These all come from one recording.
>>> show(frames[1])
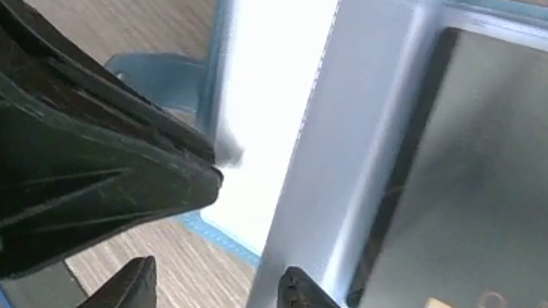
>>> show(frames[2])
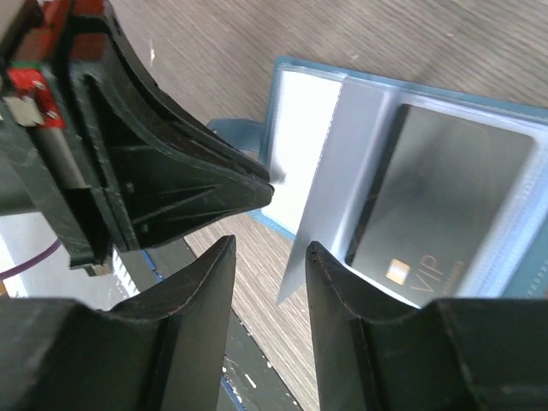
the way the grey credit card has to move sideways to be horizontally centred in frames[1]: left.
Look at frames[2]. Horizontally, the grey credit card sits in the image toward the right.
